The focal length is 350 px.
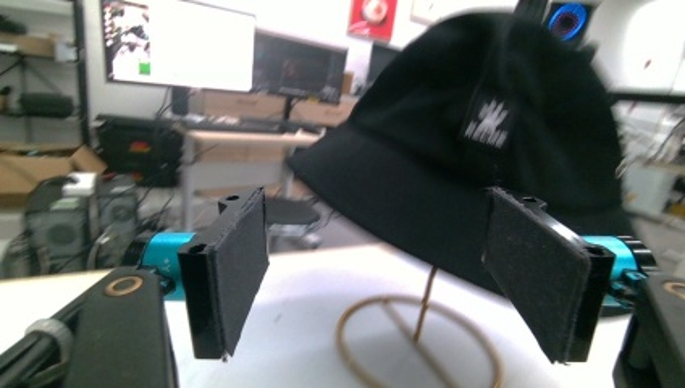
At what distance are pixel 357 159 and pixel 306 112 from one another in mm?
2539

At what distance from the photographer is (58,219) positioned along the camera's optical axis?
1.215m

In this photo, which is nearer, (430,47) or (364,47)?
(430,47)

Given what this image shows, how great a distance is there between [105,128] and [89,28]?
772 mm

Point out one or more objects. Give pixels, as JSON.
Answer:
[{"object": "thin brass-coloured wire stand", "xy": [420, 340]}]

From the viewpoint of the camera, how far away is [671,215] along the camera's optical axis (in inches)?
130.09

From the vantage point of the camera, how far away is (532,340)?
0.387 meters

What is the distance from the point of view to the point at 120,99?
268.2cm

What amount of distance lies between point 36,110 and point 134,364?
2.996 meters

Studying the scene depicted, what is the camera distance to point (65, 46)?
7.403 ft

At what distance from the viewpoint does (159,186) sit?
101.44 inches

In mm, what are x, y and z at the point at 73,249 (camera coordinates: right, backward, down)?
(-977, -1262, 202)

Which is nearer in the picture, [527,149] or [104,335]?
[104,335]

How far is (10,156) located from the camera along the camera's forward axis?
6.395 feet

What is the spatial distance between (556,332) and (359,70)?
12.060ft

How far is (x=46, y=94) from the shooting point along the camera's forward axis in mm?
2289

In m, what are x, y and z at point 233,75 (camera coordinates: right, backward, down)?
(-0.526, -1.684, -0.573)

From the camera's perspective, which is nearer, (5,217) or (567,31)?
(567,31)
